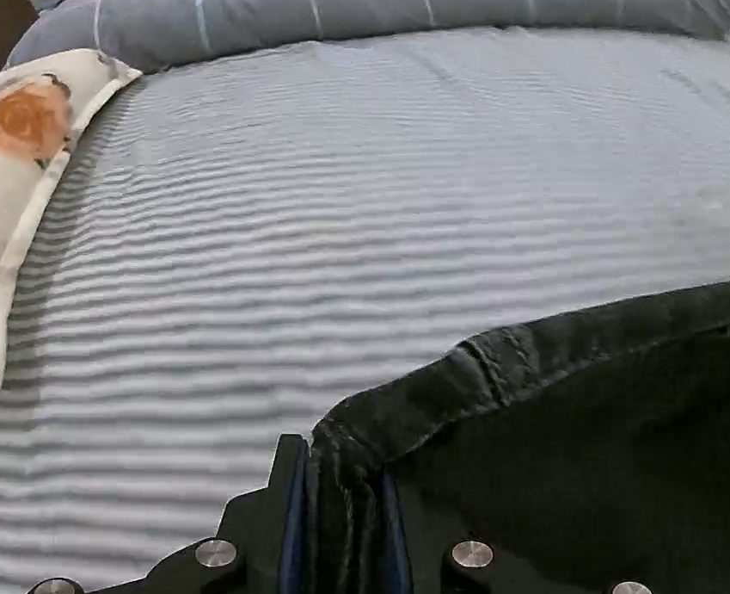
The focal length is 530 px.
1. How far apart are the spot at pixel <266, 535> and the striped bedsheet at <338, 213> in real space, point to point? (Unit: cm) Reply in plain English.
36.2 centimetres or so.
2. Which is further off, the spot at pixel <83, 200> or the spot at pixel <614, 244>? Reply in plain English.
The spot at pixel <83, 200> is the farther one.
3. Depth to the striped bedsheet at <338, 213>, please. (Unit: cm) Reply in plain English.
42.7 centimetres or so.
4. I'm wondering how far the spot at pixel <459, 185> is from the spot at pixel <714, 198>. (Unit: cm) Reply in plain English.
26.1 centimetres
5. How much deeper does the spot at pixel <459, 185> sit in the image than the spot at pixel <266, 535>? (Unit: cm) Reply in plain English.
36.9 centimetres more distance.
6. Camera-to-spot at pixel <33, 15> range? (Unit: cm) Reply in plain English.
116.2 centimetres, roughly.
